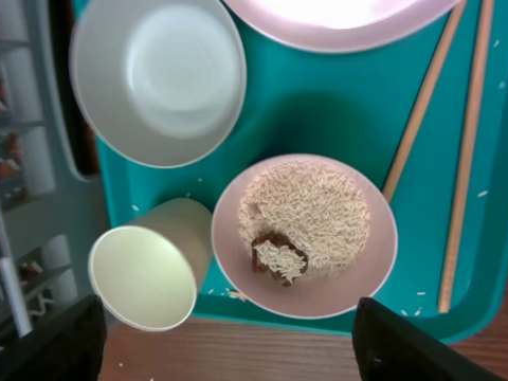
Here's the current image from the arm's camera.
Q: From the camera, how far is the pink plate seen at (316, 25)?
(A) 9.3 centimeters
(B) 14.2 centimeters
(C) 21.7 centimeters
A: (C)
Q: From the camera, how far is the teal tray seen at (328, 102)?
(A) 11.9 centimeters
(B) 6.0 centimeters
(C) 3.0 centimeters
(D) 23.7 centimeters
A: (D)
Q: From the camera, how far is the pinkish bowl seen at (321, 297)?
(A) 51.1 centimeters
(B) 105.5 centimeters
(C) 24.7 centimeters
A: (C)
Q: camera view, up or down, to get the fingers pointed at the teal tray seen at (328, 102)
(A) down
(B) up
A: (B)
Q: Relative to the gripper's current aim, how far over and up or down is the pink plate seen at (316, 25)?
(A) 5.6 centimeters right, 7.5 centimeters up
(B) 5.6 centimeters left, 7.5 centimeters up
(C) 5.6 centimeters left, 7.5 centimeters down
(D) 5.6 centimeters right, 7.5 centimeters down
A: (A)
Q: Looking at this frame, should the TCP go left to align with the pinkish bowl seen at (321, 297)?
(A) Yes
(B) No
A: (B)
